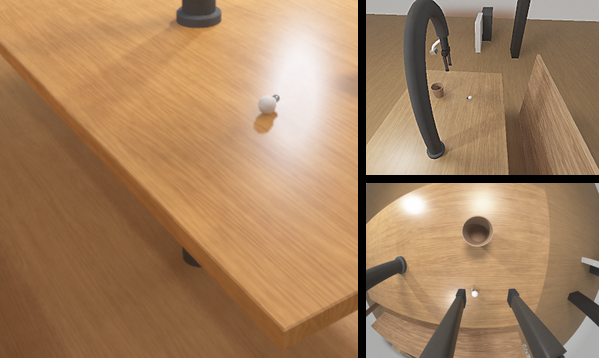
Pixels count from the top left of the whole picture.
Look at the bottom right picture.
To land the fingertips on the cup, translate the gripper 1.7 centimeters left, 11.4 centimeters up and 23.2 centimeters forward.
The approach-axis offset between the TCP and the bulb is 21.4 centimeters.
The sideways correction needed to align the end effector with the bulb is 3.3 centimeters left.
